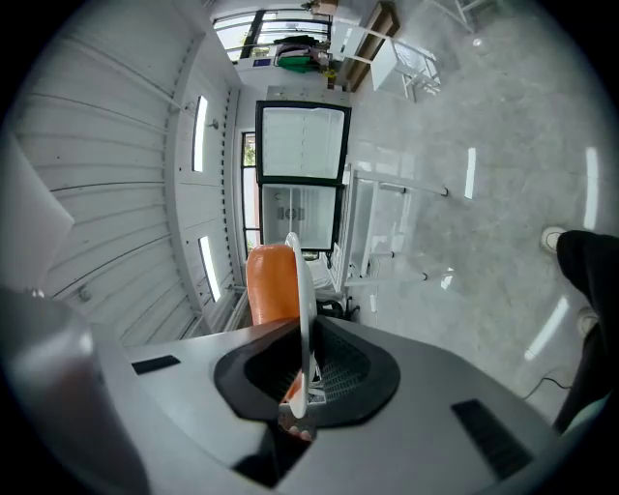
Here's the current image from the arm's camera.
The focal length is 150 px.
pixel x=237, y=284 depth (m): 4.48
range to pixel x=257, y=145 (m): 0.65
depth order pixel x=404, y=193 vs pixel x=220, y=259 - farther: pixel x=220, y=259
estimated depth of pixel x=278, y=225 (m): 1.10
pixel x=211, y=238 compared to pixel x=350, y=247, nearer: pixel x=350, y=247
